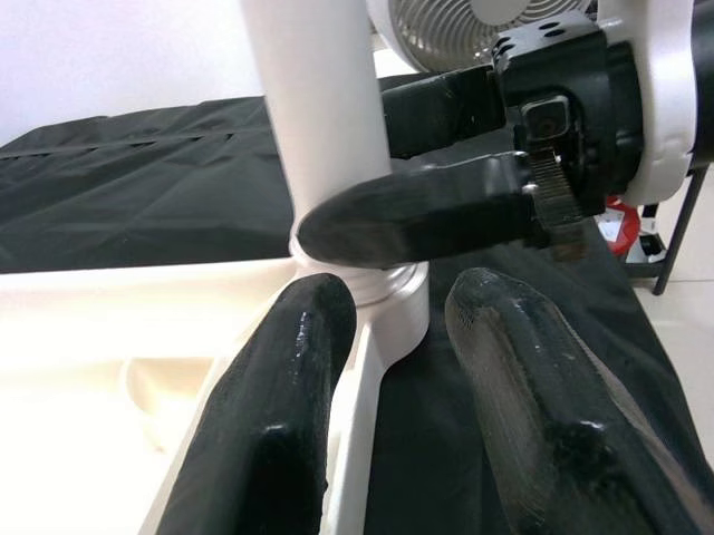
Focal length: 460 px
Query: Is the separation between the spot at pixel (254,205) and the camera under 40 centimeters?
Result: yep
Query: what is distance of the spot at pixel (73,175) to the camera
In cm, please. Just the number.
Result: 46.4
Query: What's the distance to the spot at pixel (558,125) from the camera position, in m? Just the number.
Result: 0.125
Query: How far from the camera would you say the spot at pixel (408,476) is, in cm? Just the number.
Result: 15.5
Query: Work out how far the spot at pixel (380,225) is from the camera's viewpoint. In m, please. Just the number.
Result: 0.126
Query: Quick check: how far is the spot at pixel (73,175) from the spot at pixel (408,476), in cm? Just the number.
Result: 47.4
